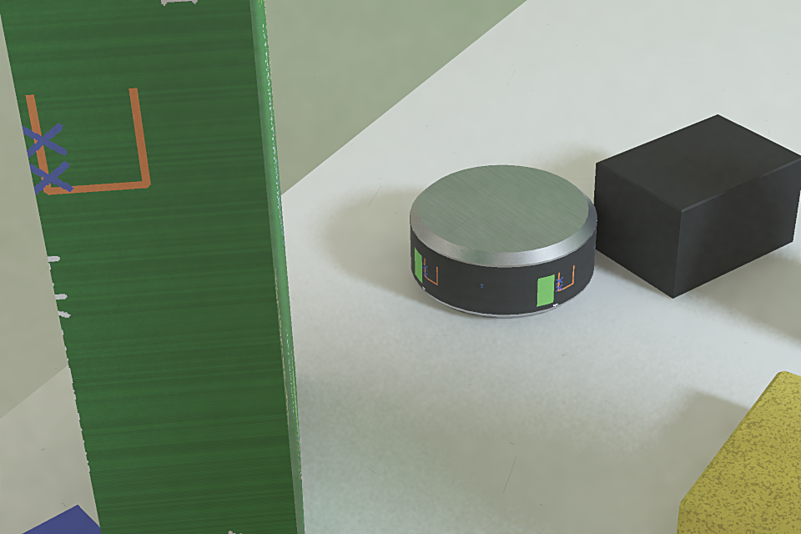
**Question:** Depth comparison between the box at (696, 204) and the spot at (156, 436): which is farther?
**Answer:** the box at (696, 204)

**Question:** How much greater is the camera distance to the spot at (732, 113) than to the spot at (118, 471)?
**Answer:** 42.3 cm

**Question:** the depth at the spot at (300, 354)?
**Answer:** 60.8 cm

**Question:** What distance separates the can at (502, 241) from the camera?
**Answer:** 61.5 cm

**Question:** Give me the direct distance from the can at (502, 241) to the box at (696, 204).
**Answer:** 8.6 cm

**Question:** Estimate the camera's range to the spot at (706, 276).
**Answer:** 64.2 cm

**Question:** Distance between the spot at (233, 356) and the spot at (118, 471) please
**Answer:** 4.7 cm

